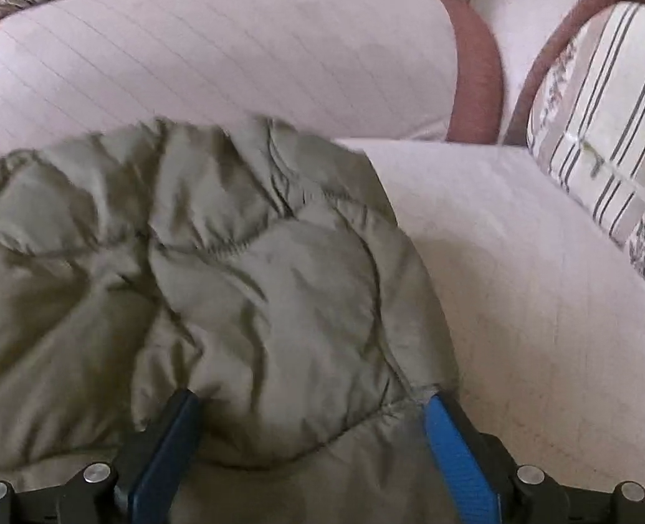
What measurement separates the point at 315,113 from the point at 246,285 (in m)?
0.349

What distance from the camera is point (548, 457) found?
0.178 m

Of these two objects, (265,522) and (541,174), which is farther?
(541,174)

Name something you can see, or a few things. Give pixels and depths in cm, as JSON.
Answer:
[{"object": "pink bolster", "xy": [227, 58], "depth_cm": 38.7}]

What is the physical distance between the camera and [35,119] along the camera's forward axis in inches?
13.87

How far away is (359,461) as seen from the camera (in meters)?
0.105

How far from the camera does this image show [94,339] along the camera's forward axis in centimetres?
11.7

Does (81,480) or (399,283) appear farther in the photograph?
(399,283)

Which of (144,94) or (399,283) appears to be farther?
(144,94)

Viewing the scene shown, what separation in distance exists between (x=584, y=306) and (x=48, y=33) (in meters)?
0.653

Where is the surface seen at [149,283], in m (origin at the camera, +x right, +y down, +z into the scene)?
(-0.069, 0.008, 0.143)

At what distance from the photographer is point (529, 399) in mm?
208

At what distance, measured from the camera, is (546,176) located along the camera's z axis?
46.1 centimetres

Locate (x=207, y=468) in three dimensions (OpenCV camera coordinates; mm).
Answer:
(-35, 63, 102)

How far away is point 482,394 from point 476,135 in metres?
0.401

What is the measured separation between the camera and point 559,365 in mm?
230

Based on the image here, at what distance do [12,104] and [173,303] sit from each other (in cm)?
43.8

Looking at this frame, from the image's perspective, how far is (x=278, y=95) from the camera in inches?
16.50
